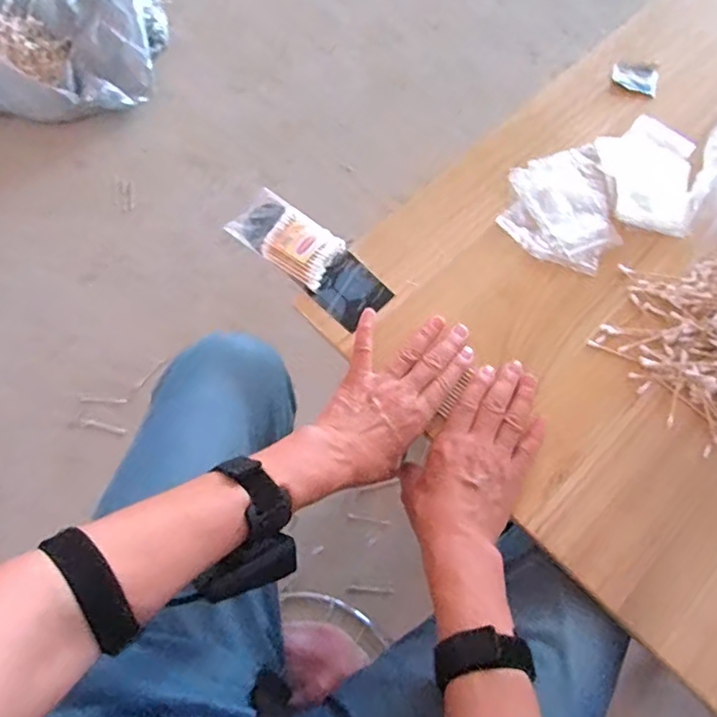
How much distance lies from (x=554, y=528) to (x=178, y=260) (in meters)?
0.88

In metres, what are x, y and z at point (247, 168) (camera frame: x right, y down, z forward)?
(-0.236, -0.407, 1.202)

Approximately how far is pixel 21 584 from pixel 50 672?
0.04 meters

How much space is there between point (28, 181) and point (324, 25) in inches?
29.82

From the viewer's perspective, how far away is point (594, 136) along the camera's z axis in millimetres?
624

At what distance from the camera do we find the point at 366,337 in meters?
0.50

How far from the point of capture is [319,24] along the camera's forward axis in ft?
4.36

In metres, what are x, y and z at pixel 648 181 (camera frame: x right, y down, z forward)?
(0.304, -0.186, 0.588)

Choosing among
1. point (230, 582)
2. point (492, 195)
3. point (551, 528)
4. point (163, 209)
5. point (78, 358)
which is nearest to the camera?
point (230, 582)

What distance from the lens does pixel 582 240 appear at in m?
0.57

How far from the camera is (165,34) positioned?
1.31 metres

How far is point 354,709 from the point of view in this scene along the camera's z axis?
1.408 feet

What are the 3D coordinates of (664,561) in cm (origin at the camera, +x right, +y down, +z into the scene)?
(25.4, 16.8, 46.5)

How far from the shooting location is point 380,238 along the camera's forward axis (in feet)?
1.84

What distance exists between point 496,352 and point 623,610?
0.773 ft

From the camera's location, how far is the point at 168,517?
329mm

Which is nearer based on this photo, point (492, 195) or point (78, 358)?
point (492, 195)

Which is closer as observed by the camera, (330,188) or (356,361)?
(356,361)

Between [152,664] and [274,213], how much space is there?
0.41 meters

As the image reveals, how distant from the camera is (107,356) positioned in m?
1.02

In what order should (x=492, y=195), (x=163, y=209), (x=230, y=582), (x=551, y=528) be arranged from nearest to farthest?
1. (x=230, y=582)
2. (x=551, y=528)
3. (x=492, y=195)
4. (x=163, y=209)

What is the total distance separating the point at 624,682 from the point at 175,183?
1244 millimetres

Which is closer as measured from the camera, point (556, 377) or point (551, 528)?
point (551, 528)
